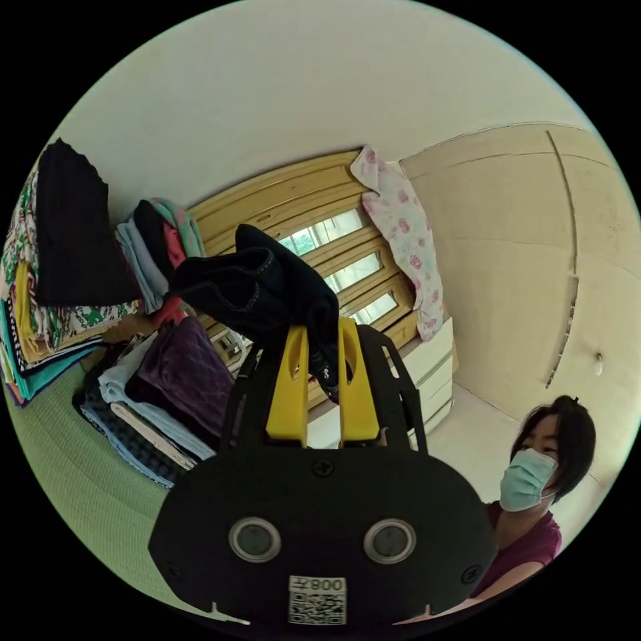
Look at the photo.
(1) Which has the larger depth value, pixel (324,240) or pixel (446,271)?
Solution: pixel (446,271)
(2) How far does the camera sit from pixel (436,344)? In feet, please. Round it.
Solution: 8
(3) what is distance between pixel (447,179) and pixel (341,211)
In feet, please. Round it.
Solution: 6
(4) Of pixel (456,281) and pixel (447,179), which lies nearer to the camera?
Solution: pixel (447,179)
